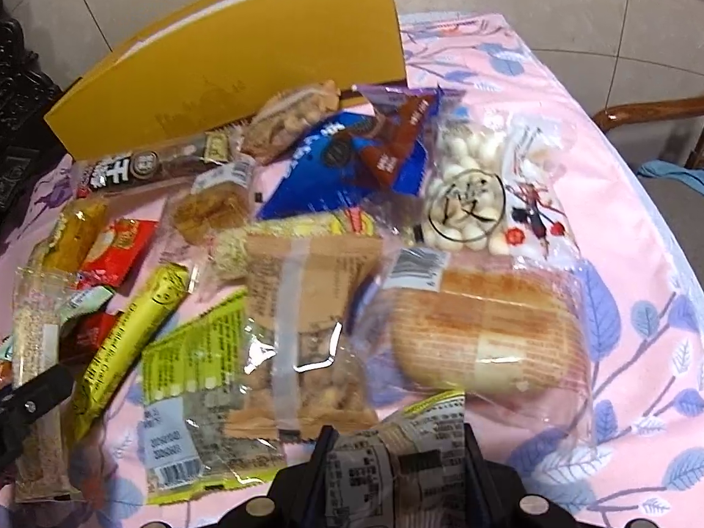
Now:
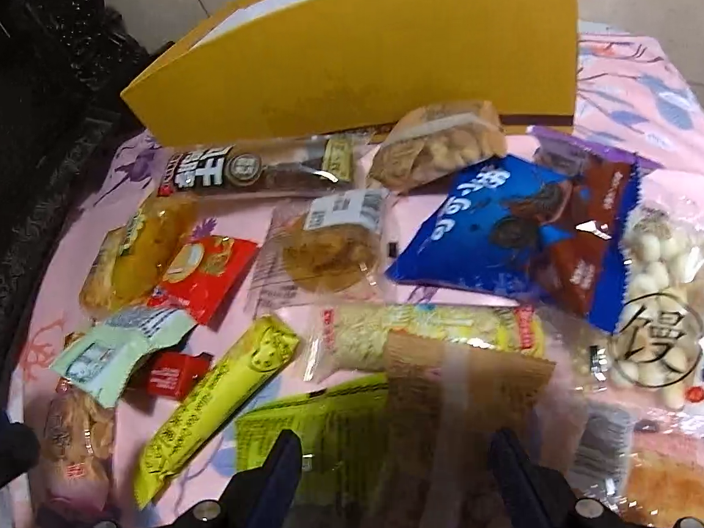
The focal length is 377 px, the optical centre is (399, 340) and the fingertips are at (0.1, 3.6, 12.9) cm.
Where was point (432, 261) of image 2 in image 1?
[286, 196]
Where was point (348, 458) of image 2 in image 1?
[229, 346]
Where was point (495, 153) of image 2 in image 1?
[331, 112]
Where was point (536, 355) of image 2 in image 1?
[365, 234]
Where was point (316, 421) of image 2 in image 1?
[203, 328]
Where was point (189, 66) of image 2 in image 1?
[95, 91]
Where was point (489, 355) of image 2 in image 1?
[326, 239]
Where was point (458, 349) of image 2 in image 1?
[301, 240]
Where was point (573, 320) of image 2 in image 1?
[397, 209]
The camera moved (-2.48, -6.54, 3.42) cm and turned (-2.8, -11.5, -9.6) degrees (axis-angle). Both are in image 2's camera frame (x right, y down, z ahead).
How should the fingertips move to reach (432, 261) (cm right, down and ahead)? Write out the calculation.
Match in image 1: (286, 196)
Lens distortion: too large to triangulate
Depth ~ 17.0 cm
Right of the camera = (x - centre x) * depth / focal length = (432 - 399) * 17.0 / 377 = 1.5 cm
Down from the camera = (y - centre y) * depth / focal length = (261 - 340) * 17.0 / 377 = -3.6 cm
From the fingertips = (right, down, depth) - fingertips = (1.5, -3.6, 17.0) - (0.1, 3.6, 12.9) = (1.4, -7.2, 4.1) cm
Between the fingers? no
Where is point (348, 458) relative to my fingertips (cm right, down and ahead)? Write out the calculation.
Match in image 1: (229, 346)
Lens distortion: small
Without the rotation = (229, 346) rotated by (2.8, 11.5, 9.6) degrees = (316, 307)
Parallax in y = 307 - 458 = -151 px
Pixels from centre = 307 - 340 = -33 px
Depth = (focal length * move down - pixels from centre * move ahead) / parallax = (377 * (-6.54) - (-33) * 3.42) / (-151) = (-2465.58 - (-112.86)) / (-151) = -2352.72 / (-151) = 15.6 cm
Right of the camera ~ -2.2 cm
Down from the camera ~ 5.1 cm
From the fingertips = (right, down, depth) - fingertips = (-2.2, 5.1, 15.6) - (0.1, 3.6, 12.9) = (-2.3, 1.5, 2.7) cm
Between the fingers? no
